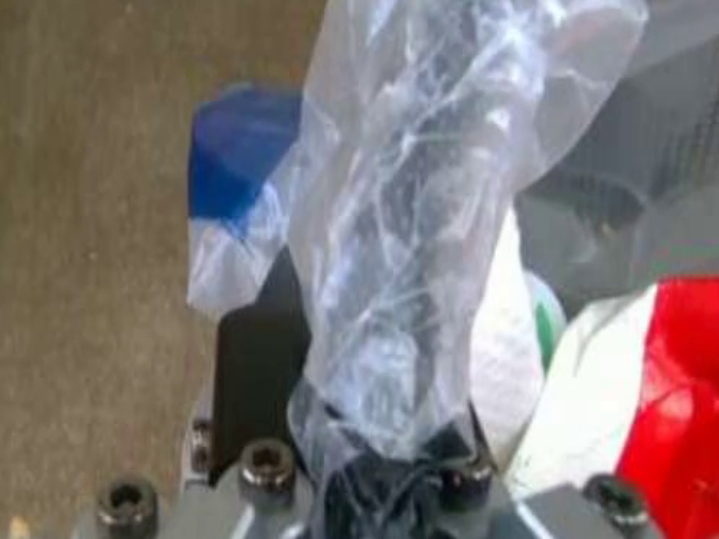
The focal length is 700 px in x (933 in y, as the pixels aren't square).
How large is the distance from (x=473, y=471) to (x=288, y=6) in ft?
2.427

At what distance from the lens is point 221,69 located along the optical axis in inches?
28.39

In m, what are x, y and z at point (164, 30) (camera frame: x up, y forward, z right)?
(0.188, 0.725, -0.202)

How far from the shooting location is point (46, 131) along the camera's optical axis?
0.626 m

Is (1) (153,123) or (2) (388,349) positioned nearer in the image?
(2) (388,349)

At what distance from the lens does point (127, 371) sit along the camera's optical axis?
54.7 cm

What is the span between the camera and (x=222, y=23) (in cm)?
75.4

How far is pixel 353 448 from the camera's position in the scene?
0.102 metres

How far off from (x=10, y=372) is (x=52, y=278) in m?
0.072

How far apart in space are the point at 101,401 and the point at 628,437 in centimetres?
45.9

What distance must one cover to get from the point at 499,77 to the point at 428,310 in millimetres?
28

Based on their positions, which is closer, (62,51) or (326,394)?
(326,394)

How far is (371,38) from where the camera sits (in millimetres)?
119

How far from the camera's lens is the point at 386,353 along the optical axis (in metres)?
0.104

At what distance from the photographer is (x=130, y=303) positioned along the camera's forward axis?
0.575m

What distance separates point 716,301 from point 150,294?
49.9 centimetres

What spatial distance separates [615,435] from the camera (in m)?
0.147

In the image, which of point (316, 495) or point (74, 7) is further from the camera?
point (74, 7)

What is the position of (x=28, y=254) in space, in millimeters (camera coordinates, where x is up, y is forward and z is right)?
(10, 566, -278)

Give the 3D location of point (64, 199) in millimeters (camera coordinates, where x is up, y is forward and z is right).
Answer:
(47, 600, -260)

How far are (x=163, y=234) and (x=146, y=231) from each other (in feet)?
0.050
